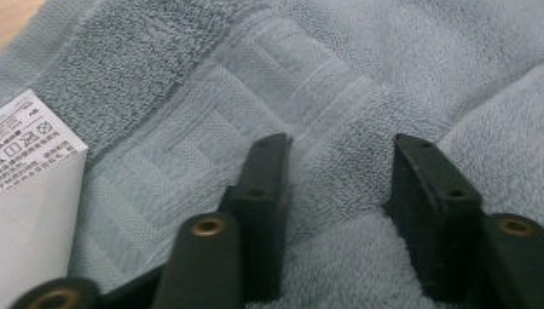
How far from the camera would you say the spot at 215,233 is (centimetres)?
7.0 centimeters
I'm checking: the spot at 125,28 further than 7 centimeters from the camera? Reply YES or NO.
YES
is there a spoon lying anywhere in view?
no, there's no spoon
The spot at 170,18: less than 20 centimeters from camera? Reply YES or NO.
YES
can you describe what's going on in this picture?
a soft blue-grey towel with a woven patterned band fills most of the view, with a white printed label on the left. two dark gripper fingers reach in from the bottom, and a bit of a tan surface shows in the top left corner.
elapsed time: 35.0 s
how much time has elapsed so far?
35.0 seconds
Can you tell me which is farther away, the towel near 423,39 or the white care label near 12,146?
The towel
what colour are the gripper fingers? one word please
black
